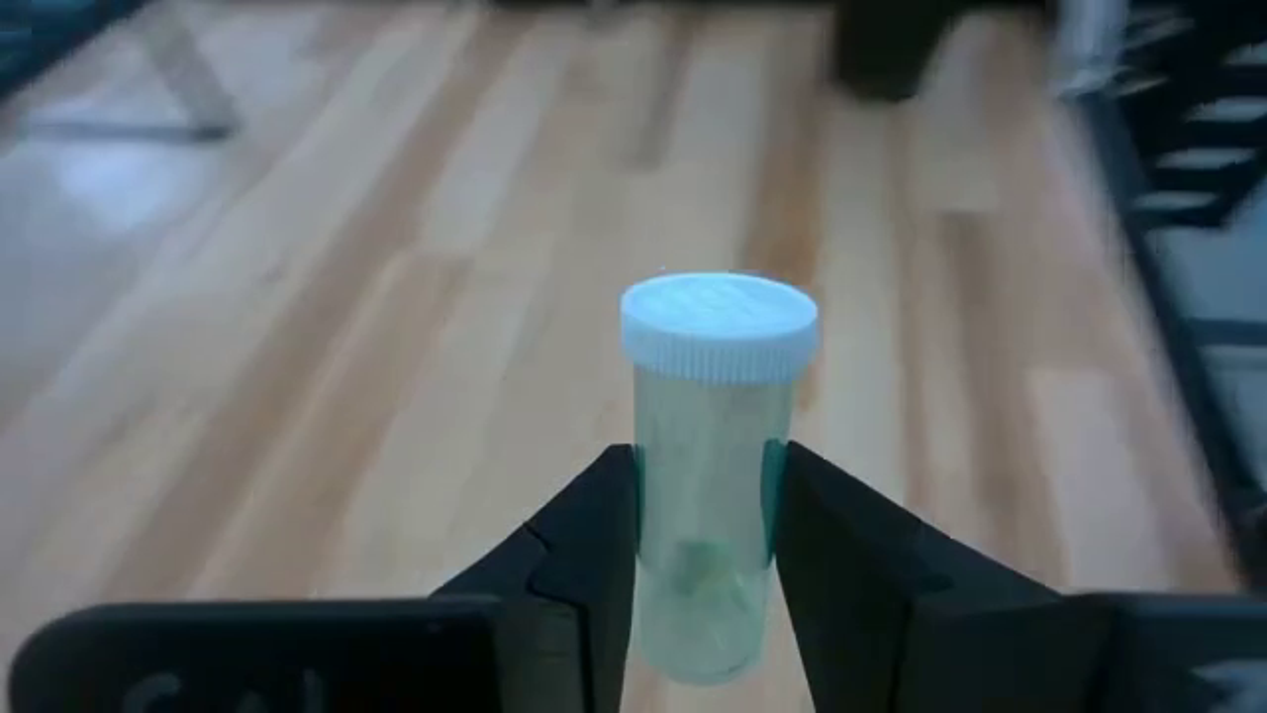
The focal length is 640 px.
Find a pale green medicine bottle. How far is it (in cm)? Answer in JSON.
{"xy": [697, 494], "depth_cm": 9.6}
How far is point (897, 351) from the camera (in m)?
0.281
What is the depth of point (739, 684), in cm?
20.7
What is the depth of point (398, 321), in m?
0.312
